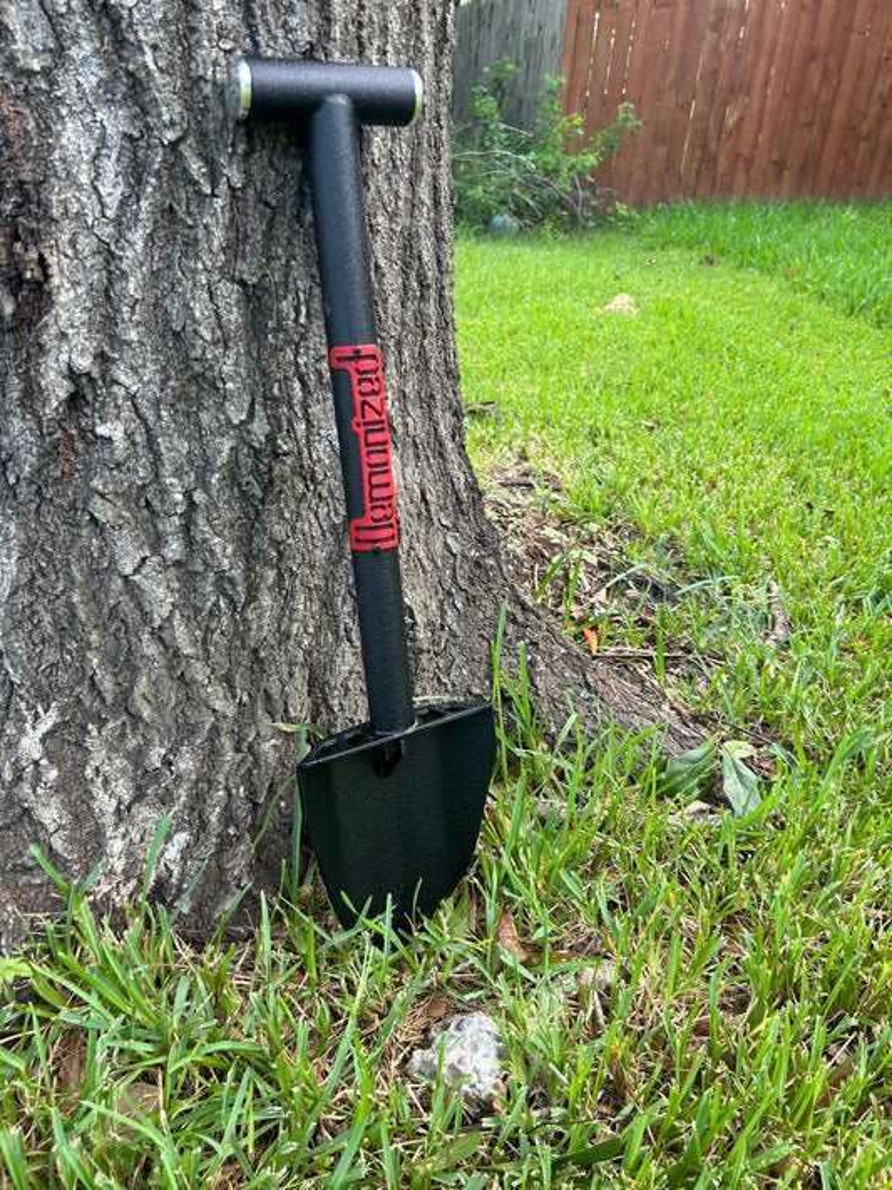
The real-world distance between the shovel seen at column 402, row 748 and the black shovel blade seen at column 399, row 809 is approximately 5.4 cm.
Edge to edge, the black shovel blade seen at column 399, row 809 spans 14.4 cm.
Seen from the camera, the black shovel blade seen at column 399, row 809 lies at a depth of 89.2 cm.
